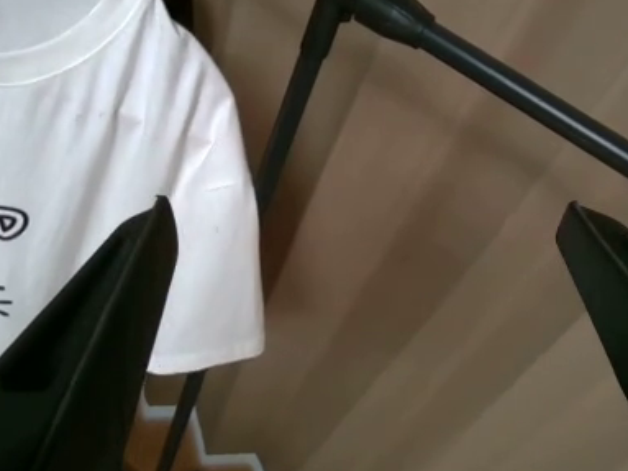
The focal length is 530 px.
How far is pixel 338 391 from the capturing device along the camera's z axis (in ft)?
3.227

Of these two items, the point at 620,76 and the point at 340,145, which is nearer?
the point at 620,76

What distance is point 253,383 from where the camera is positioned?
3.649 feet

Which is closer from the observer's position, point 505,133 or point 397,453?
point 505,133

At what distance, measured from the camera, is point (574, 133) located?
32.0 centimetres

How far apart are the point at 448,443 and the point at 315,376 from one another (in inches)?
10.50

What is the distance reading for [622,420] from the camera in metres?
0.696

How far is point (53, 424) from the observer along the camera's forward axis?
0.079 meters

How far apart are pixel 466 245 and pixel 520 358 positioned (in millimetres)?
190

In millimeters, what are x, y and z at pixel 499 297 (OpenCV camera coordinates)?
(254, 86, 717)

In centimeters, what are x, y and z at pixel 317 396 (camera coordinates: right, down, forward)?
(0.6, 31.3, 102.1)

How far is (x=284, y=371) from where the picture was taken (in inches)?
40.83

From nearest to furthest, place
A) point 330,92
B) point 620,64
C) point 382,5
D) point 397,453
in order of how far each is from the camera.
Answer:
point 382,5, point 620,64, point 330,92, point 397,453

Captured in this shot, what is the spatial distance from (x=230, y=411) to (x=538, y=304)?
0.783m

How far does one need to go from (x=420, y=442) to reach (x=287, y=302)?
0.346 meters

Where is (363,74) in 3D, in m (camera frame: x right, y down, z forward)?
(0.062, -0.200, 0.664)

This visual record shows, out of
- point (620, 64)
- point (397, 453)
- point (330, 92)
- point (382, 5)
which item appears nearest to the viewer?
point (382, 5)

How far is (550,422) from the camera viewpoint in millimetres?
765

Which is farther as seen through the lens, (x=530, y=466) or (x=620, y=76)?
(x=530, y=466)

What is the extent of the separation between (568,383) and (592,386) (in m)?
0.032

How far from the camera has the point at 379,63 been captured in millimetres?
646

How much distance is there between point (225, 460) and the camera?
1.296 metres
